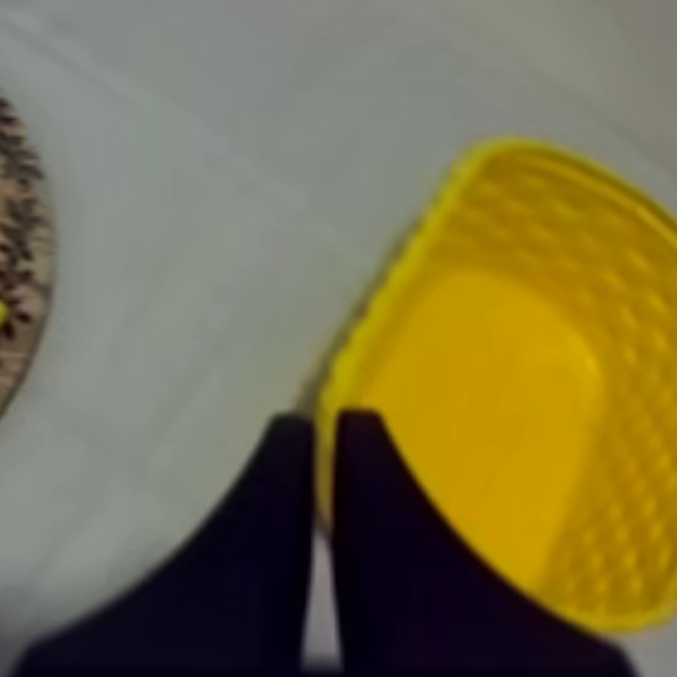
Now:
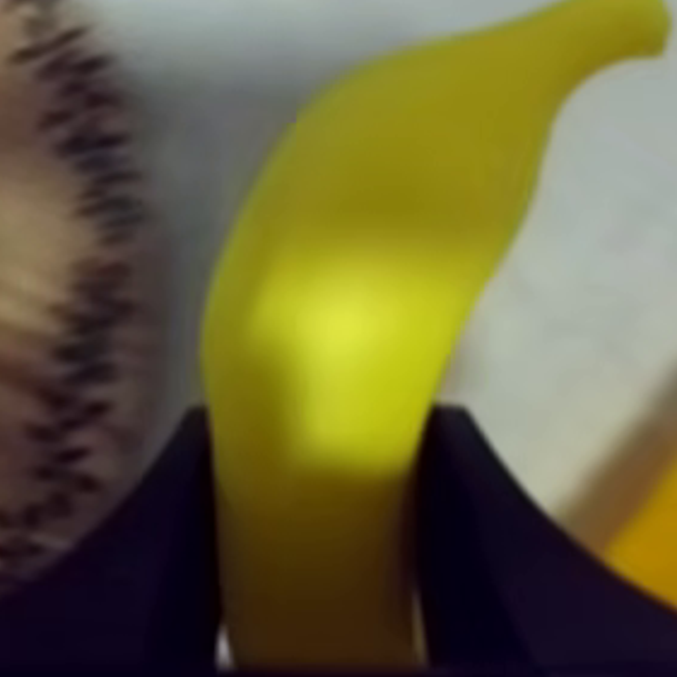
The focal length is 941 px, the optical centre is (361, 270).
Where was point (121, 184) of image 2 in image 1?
[24, 156]
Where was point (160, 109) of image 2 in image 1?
[41, 125]
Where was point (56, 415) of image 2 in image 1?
[1, 282]
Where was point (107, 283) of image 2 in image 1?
[22, 206]
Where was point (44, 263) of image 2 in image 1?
out of view
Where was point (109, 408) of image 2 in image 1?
[31, 271]
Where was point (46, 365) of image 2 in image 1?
out of view
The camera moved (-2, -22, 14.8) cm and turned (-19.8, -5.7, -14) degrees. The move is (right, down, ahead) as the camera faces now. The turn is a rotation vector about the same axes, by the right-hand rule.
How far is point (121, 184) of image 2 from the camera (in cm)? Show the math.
In image 1: (24, 156)
Lens distortion: too large to triangulate
Depth by eye: about 26.9 cm
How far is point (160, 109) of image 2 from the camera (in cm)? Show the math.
In image 1: (41, 125)
Lens distortion: too large to triangulate
Depth by eye: about 28.2 cm
